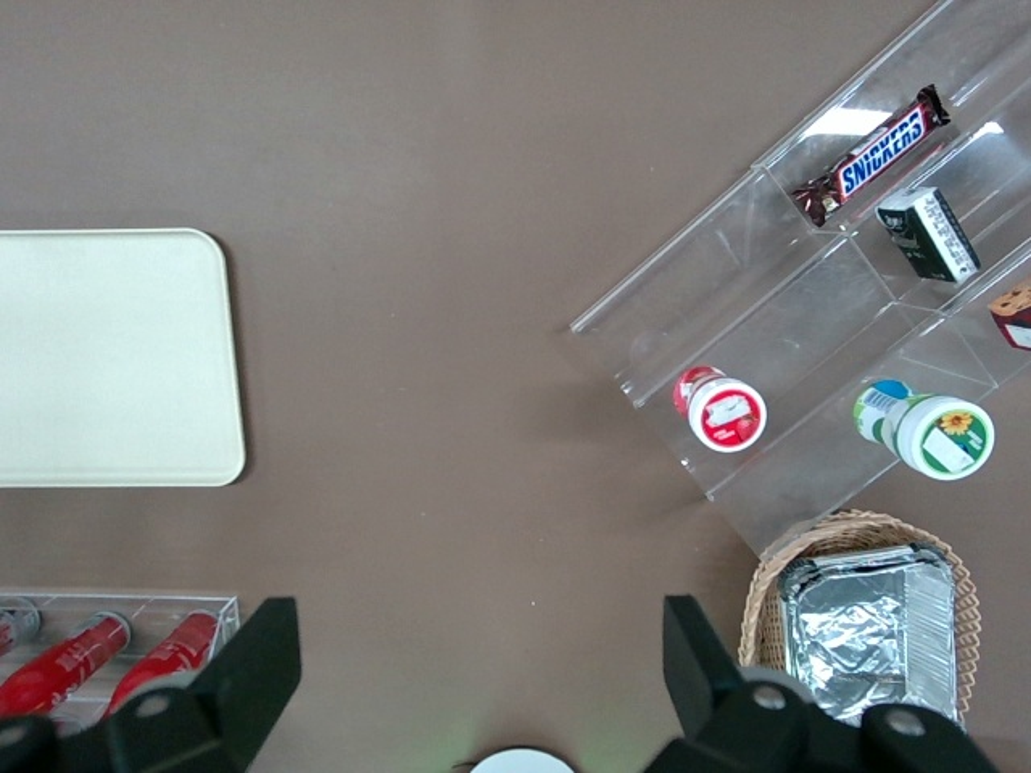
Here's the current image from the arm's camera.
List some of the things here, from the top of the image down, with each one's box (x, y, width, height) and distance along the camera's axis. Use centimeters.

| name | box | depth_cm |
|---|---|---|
| clear plastic tray | [572, 0, 459, 552] | 59.4 |
| white plastic container | [673, 366, 94, 87] | 43.1 |
| wicker basket | [739, 511, 242, 204] | 61.8 |

